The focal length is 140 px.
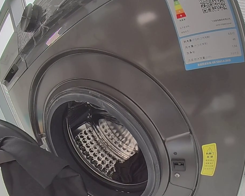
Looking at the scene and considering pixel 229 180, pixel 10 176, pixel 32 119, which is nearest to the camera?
pixel 229 180

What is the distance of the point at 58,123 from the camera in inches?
14.03

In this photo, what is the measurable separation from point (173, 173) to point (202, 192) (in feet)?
0.191

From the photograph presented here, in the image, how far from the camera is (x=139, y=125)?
0.687 feet

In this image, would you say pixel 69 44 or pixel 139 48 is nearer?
pixel 139 48

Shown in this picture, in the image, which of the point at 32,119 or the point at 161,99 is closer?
the point at 161,99

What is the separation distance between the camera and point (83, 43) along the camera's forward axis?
0.210 m

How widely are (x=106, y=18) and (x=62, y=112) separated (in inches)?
10.01

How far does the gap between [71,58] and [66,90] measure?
6.3 centimetres

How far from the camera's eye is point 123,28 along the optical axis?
0.582ft

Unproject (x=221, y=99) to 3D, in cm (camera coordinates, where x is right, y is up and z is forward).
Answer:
(11.2, 0.4, 14.4)

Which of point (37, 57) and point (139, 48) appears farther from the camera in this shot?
point (37, 57)

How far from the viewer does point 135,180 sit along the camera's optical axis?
1.188 feet

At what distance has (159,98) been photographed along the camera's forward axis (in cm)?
18.3

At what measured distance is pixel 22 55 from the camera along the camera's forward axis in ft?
0.931

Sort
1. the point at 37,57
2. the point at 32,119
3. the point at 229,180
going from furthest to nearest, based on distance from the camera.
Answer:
1. the point at 32,119
2. the point at 37,57
3. the point at 229,180

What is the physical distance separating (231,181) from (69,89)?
1.022 feet

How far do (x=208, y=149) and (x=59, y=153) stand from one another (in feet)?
1.236

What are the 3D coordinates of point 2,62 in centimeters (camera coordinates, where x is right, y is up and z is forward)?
(-36.8, 13.6, 36.1)

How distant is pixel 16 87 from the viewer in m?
0.352

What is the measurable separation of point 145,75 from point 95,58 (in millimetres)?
81

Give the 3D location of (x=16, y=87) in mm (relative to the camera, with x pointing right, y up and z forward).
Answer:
(-305, 50, 352)

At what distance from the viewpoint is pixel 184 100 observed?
165 millimetres
